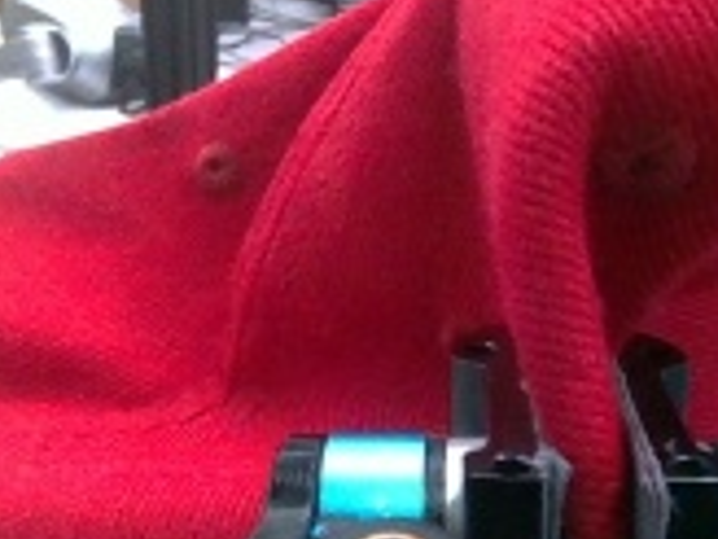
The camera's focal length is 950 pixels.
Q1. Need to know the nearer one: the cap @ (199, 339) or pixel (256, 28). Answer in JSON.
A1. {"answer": "cap @ (199, 339)"}

